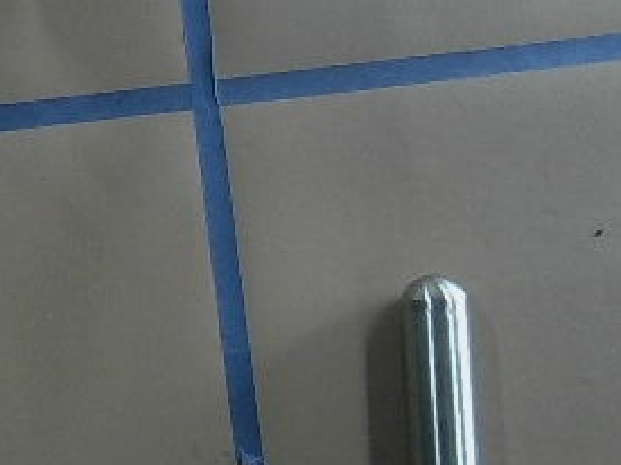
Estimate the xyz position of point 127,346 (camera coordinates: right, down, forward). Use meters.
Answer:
(-0.064, 0.040, 0.366)

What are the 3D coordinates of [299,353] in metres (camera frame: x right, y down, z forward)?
(-0.004, 0.043, 0.374)

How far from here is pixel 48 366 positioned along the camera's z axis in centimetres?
36.2

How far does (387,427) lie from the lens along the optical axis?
377 mm

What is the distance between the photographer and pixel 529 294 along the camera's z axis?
0.386 metres

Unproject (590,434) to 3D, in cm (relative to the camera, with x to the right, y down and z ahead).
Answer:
(10.0, 7.2, 38.6)

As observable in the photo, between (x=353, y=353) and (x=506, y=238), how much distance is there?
0.227ft

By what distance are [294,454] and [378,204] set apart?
3.70 inches

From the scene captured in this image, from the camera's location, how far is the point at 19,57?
14.38 inches

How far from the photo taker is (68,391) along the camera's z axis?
0.362 meters

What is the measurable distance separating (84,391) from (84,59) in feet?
0.386

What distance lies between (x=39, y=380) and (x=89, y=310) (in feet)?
0.098

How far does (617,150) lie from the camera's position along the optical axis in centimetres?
39.2

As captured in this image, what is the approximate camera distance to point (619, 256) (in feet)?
1.281

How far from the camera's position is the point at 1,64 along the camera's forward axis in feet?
1.195

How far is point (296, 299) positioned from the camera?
1.229 ft

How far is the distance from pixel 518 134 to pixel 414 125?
0.038 m

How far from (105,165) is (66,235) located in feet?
0.093
